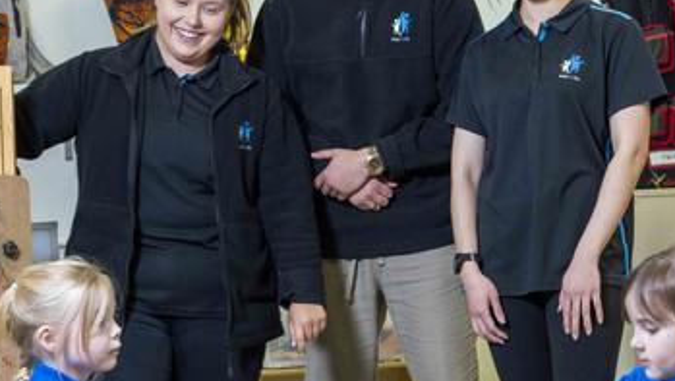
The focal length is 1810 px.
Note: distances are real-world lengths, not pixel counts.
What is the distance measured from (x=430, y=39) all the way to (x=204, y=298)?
72 cm

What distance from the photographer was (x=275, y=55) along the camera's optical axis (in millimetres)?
3585

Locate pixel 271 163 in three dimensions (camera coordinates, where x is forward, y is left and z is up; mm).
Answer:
(3338, 121, 50)

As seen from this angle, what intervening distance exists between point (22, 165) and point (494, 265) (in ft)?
8.17

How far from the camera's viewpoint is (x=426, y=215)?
3515mm

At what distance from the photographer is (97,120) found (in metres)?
3.31

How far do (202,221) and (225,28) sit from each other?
361 millimetres

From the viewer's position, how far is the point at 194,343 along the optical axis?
3205 millimetres

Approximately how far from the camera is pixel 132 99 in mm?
3269

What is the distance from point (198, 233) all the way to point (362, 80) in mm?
497

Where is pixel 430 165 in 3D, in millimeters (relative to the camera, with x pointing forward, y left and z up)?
(3486, -179, 48)

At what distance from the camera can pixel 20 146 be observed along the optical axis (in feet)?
11.7

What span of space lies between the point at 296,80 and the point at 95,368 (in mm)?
1094

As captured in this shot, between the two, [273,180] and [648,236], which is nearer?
[273,180]

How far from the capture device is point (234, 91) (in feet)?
10.8

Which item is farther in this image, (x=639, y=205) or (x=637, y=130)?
(x=639, y=205)

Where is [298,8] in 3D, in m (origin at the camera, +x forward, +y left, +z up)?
(3.56, 0.08, 0.36)

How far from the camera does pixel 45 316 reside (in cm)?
258

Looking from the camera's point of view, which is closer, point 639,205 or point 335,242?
point 335,242

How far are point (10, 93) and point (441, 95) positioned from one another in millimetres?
847

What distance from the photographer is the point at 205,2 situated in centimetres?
324
